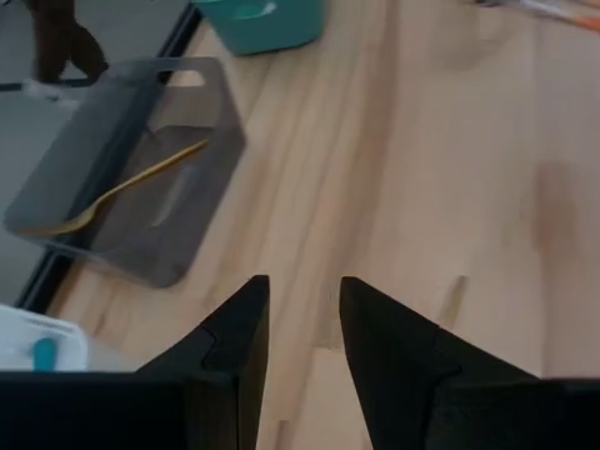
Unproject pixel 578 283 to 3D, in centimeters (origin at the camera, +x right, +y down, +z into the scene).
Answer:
(17.3, 3.6, 26.2)

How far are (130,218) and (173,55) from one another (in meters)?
0.234

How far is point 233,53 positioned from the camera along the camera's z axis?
0.469m

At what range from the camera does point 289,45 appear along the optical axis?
44.8 centimetres

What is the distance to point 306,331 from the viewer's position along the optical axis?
28.7 centimetres

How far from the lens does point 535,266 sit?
0.273 metres

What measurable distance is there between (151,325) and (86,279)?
91mm

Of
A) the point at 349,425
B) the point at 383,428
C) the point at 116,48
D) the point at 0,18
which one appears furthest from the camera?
the point at 0,18

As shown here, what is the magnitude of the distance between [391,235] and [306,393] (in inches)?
5.07

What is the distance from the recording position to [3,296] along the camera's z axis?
1.484 m

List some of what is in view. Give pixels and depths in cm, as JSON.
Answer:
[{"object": "gold fork", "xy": [166, 164], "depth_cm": 37.2}]

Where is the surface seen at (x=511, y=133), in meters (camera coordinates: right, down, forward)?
(0.166, -0.072, 0.329)

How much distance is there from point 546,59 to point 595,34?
0.045 meters

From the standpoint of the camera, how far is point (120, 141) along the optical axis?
1.377ft

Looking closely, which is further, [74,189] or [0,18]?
[0,18]

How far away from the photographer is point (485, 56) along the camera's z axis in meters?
0.377

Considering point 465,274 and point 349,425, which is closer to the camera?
point 349,425

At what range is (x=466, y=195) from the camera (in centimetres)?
31.1
